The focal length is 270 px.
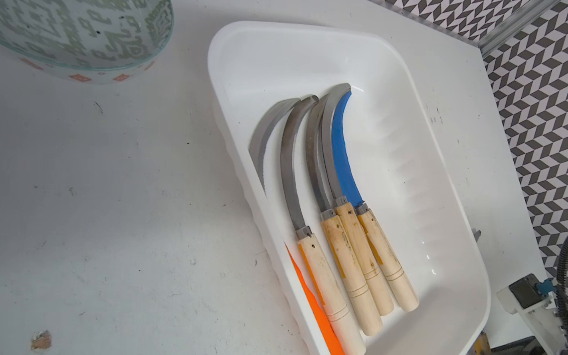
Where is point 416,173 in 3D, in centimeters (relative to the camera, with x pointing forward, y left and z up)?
(35.6, -19.1, 0.5)

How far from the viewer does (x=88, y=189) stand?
0.773ft

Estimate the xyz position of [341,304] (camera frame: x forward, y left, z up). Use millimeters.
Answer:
(265, -61, -126)

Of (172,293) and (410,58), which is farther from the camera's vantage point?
(410,58)

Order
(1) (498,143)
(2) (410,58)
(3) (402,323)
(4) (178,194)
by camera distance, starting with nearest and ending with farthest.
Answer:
(4) (178,194), (3) (402,323), (2) (410,58), (1) (498,143)

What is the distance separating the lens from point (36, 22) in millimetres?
244

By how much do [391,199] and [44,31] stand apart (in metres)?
0.369

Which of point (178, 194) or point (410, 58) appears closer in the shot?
point (178, 194)

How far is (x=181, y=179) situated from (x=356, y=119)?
0.245m

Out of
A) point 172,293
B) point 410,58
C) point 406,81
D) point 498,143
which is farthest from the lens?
point 498,143

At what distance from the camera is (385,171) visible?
0.377 meters

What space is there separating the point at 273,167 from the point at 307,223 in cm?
6.9

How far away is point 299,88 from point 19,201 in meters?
0.269

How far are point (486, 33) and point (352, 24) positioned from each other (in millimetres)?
456

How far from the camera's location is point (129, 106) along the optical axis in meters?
0.268

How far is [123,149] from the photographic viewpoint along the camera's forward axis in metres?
0.254

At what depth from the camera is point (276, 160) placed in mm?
312

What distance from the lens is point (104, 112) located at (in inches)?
10.21

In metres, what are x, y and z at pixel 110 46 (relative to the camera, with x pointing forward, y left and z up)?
(0.261, 0.135, 0.096)

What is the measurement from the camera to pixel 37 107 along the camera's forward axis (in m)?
0.243

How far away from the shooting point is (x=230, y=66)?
10.79 inches

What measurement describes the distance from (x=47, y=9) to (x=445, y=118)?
55.1 cm
